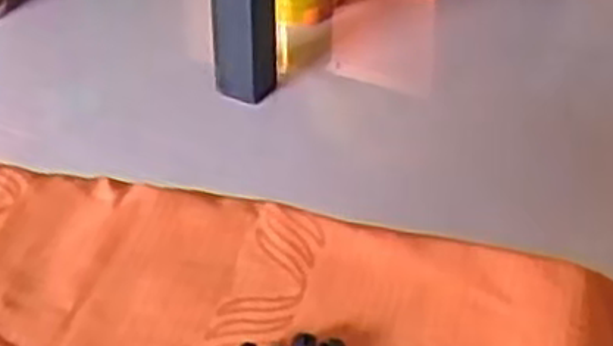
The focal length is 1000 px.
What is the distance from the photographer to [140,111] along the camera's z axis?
75.46 inches

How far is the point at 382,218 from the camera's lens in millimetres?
2150

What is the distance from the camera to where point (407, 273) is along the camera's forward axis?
53.9cm

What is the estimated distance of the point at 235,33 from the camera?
1502mm

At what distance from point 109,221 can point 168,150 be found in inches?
54.20

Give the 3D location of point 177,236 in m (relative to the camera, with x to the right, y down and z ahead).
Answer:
(-0.071, 0.035, 0.562)

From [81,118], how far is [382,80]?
0.583 metres

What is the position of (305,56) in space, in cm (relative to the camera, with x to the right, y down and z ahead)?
(-0.2, -21.4, 183.5)

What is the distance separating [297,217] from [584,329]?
0.168 meters

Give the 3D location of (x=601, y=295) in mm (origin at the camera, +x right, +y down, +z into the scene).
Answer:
(157, 65, 529)

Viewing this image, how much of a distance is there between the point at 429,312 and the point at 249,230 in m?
0.114

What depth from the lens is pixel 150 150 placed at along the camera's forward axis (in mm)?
1906

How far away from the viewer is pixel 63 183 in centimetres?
59.6

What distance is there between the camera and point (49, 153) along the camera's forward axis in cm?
182.7

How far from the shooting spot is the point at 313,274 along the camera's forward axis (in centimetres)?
53.7

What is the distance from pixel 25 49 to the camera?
179.3 cm

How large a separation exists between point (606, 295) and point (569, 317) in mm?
32
